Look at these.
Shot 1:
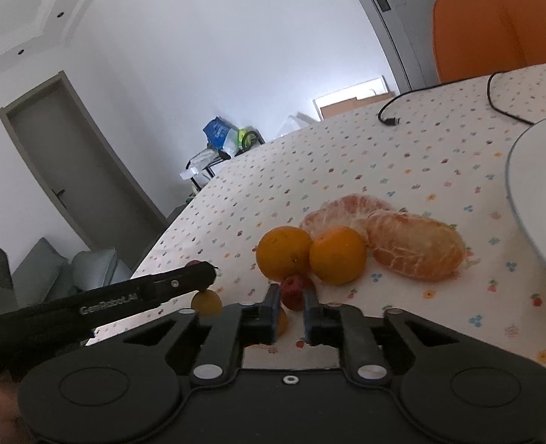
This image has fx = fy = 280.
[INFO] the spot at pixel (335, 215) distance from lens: 0.2 meters.
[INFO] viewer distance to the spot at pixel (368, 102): 1.4 meters.
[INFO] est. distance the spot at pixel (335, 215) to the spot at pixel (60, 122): 2.8 meters.
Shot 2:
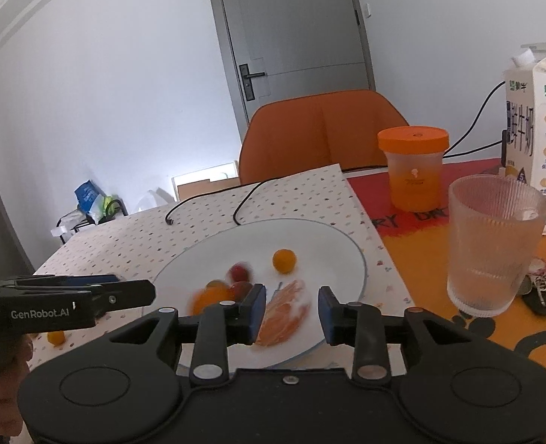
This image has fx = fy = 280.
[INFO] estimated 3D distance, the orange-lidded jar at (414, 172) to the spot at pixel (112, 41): 2.0 meters.
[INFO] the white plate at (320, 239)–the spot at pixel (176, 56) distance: 1.7 meters.
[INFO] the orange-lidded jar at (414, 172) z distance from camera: 0.3 meters.
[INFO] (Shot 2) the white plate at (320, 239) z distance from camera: 0.3 meters.
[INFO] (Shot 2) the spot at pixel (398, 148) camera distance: 0.3 meters.
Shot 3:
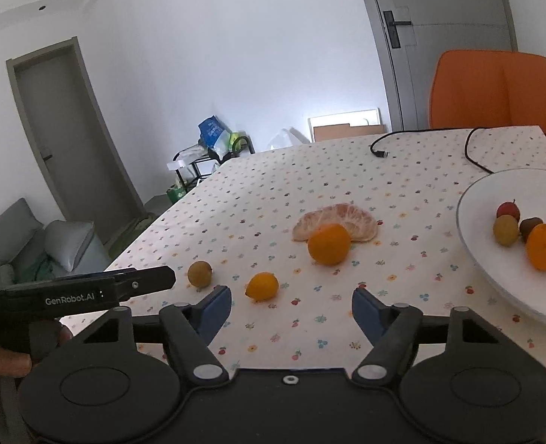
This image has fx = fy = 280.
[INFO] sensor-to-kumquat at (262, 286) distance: 0.2 meters.
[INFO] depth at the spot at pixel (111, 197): 2.4 meters.
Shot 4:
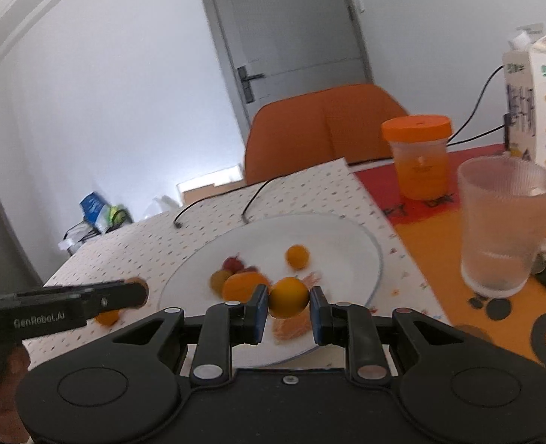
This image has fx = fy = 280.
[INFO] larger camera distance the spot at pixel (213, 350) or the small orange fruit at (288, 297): The small orange fruit at (288, 297).
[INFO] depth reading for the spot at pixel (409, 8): 0.8 meters.
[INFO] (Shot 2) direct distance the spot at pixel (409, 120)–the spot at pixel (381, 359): 1.4 meters.
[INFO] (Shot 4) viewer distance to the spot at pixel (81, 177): 1.8 meters.
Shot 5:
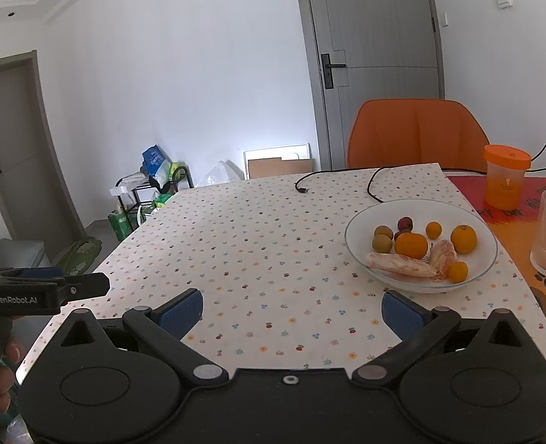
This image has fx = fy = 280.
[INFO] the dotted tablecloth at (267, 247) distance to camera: 0.4 meters.
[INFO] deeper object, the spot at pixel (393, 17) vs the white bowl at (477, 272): The spot at pixel (393, 17).
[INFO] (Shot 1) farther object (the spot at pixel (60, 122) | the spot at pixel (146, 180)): The spot at pixel (146, 180).
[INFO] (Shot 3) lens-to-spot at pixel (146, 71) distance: 1.9 meters.
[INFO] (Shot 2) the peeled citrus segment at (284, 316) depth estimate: 0.2 meters.
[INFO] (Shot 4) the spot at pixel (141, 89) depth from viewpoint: 1.5 meters.
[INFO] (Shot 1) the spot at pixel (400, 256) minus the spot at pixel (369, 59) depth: -1.2 meters.
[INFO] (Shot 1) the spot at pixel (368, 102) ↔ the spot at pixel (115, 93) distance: 2.1 meters.
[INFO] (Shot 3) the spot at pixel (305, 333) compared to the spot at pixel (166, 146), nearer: The spot at pixel (305, 333).
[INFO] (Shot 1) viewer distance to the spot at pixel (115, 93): 2.0 meters.
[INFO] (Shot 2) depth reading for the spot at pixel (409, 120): 1.2 meters.
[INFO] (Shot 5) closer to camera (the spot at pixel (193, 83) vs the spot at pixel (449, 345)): The spot at pixel (449, 345).
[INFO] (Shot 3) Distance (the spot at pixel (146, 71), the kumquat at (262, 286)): 2.4 meters.
